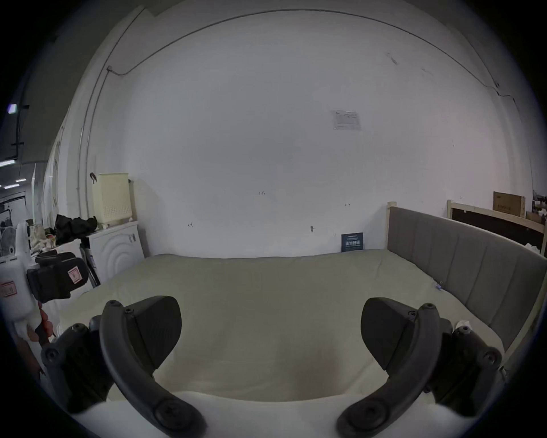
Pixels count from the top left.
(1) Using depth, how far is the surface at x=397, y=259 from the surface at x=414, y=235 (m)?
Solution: Best guess: 0.186 meters.
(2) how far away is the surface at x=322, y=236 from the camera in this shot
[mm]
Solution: Its depth is about 1144 millimeters.
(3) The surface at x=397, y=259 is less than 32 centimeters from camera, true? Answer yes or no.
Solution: no
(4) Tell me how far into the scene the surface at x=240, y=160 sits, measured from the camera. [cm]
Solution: It's about 111.5 centimeters away.
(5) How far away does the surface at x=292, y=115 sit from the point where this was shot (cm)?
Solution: Around 101.6 centimeters.
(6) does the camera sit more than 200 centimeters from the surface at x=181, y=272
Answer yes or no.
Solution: no
